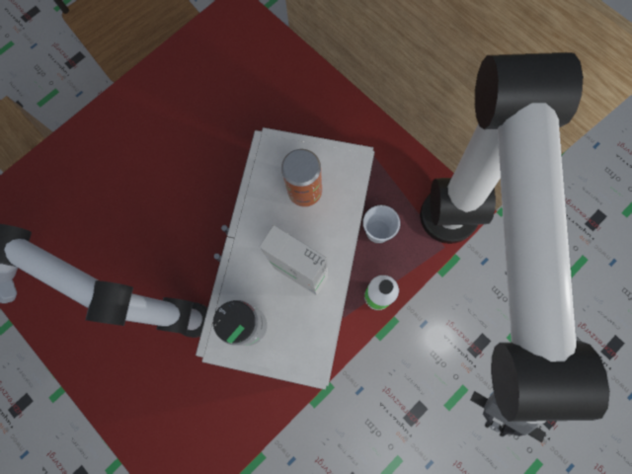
### Measure how far the jar at x=239, y=323 and the spot at pixel x=205, y=252 are from each other. Round it.
It's about 0.51 metres.

### Where along the depth axis is the box at x=295, y=260, counting from the camera? Round it.
That's 0.66 metres.

### Checking: how far is the jar at x=239, y=323 from my camera right now? Round it.
0.70 metres from the camera.

